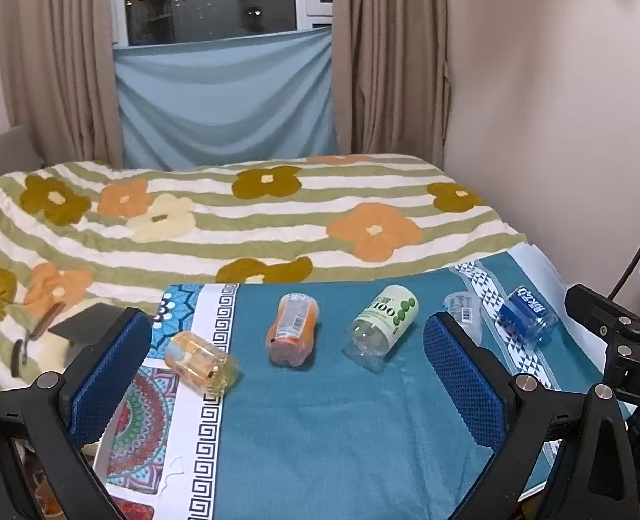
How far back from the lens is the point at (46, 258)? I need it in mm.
~769 mm
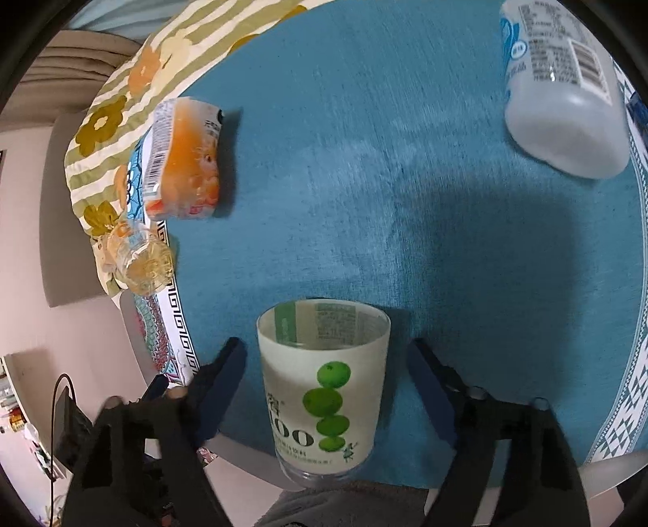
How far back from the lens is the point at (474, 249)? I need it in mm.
~105 mm
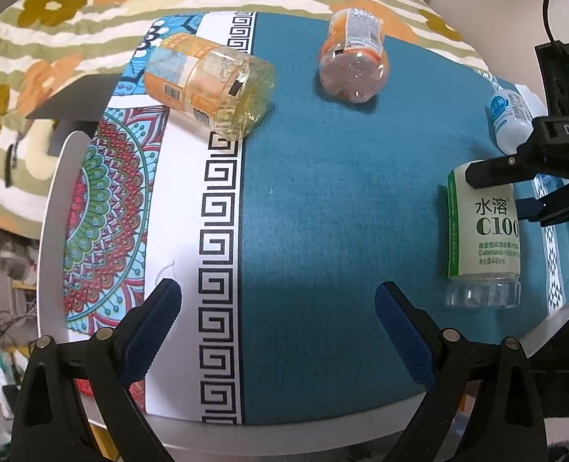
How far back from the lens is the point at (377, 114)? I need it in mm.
~194 mm
